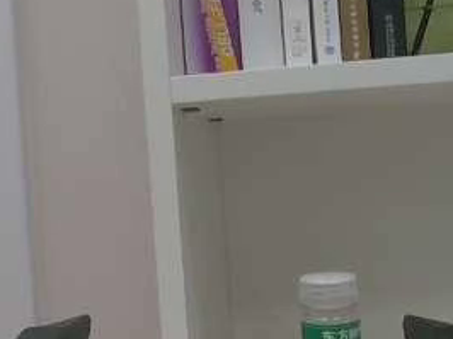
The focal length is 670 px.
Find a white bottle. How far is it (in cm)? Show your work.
Location: (326, 293)
Edges: (302, 330), (360, 328)
Size in pixels = √((360 − 302)² + (330 − 328)²) = 58 px
Actual size ≈ 3.9 cm
Distance = focal length × actual size / size in pixels = 670 × 3.9 / 58 = 45.1 cm
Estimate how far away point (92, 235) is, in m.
0.71
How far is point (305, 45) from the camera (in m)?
0.48
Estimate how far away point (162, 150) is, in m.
0.44
